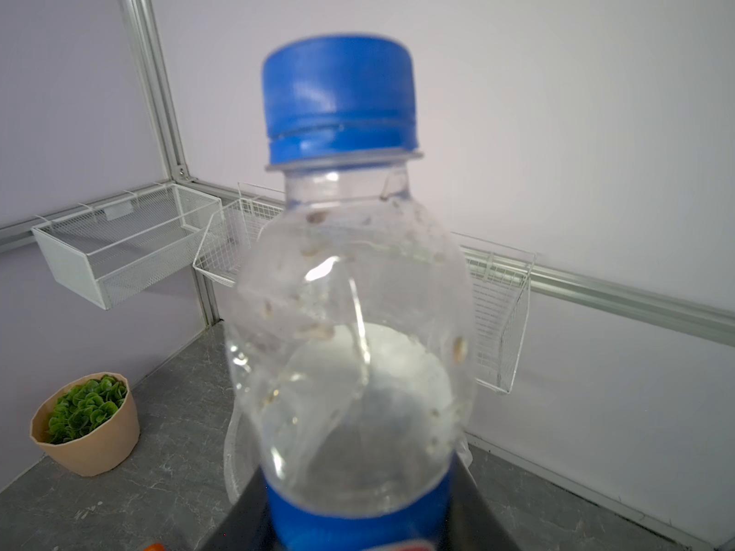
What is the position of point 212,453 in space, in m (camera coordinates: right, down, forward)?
(-0.307, 0.328, 0.611)

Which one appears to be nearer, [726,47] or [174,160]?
[726,47]

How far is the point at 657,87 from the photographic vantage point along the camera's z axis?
1.094ft

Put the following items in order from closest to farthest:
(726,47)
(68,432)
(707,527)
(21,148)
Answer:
1. (726,47)
2. (21,148)
3. (68,432)
4. (707,527)

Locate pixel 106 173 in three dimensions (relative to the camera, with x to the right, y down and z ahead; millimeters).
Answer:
(-510, -188, 584)

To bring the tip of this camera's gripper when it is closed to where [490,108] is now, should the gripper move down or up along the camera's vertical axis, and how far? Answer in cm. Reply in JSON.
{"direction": "up", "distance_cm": 25.3}

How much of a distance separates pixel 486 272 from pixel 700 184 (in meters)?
0.252

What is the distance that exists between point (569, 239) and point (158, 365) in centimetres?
90.9

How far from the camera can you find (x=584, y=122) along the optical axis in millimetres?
372

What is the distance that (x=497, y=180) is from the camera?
44.1cm

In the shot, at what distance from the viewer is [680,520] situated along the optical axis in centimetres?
58.6

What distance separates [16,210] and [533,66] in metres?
0.792

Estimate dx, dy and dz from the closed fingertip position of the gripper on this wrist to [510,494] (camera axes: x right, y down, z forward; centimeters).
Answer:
(27.0, 33.5, 50.4)

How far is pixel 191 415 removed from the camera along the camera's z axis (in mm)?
669

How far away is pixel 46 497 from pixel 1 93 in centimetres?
62.1

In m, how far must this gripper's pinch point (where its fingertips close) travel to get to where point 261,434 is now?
0.044

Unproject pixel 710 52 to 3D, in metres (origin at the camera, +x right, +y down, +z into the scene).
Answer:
(0.338, -0.207, 0.307)

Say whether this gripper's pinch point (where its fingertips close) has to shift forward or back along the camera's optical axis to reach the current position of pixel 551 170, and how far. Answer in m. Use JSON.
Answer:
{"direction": "forward", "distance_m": 0.313}

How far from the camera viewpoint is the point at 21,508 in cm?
52.0

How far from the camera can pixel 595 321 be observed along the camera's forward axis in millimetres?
485

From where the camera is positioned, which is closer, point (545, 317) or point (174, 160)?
point (545, 317)

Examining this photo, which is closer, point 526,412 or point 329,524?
point 329,524

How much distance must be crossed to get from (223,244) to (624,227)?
72.9cm

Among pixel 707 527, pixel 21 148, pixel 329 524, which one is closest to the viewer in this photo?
pixel 329 524

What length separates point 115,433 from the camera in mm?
542

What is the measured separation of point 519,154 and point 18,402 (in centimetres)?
93.1

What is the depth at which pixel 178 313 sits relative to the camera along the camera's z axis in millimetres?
826
